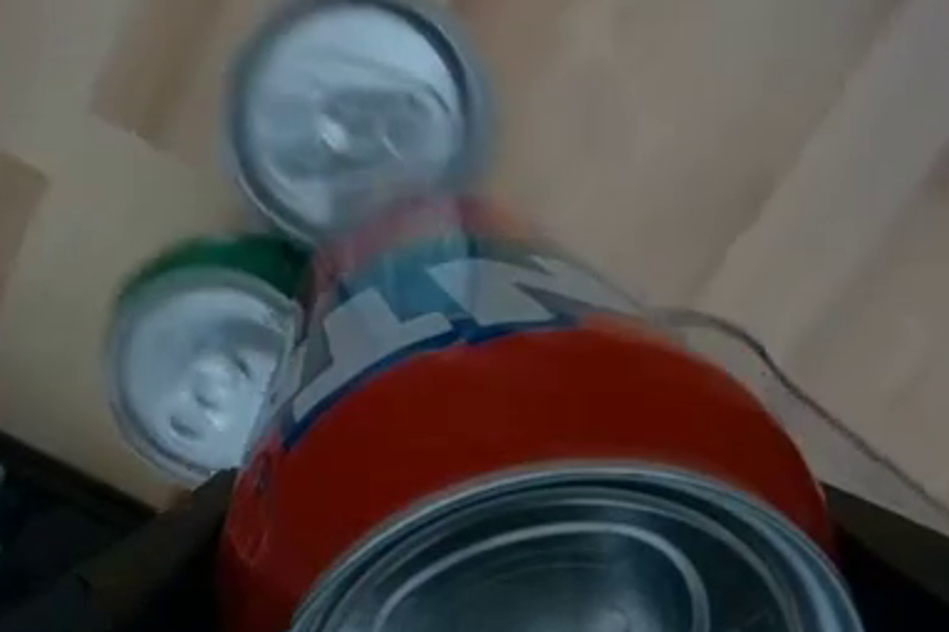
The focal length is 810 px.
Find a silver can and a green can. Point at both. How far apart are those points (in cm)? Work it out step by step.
Silver can: at (355, 87), depth ≈ 17.5 cm
Green can: at (201, 333), depth ≈ 18.7 cm
Offset across the image ≈ 6.4 cm
Depth offset = 18.7 - 17.5 = 1.2 cm
Total distance = sqrt(offset across the image^2 + depth offset^2) = sqrt(6.4^2 + 1.2^2) = 6.5 cm
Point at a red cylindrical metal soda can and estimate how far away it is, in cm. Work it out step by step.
Location: (489, 397)
Edge pixels: (234, 502), (824, 506)
Apparent size = sqrt((824 - 234)^2 + (506 - 502)^2) = 590 px
Physical size ≈ 5.6 cm
Distance from the camera = focal length * physical size / apparent size = 810 * 5.6 / 590 = 7.7 cm
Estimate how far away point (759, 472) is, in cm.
7.0
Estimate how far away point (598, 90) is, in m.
0.293
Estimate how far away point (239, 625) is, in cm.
6.7
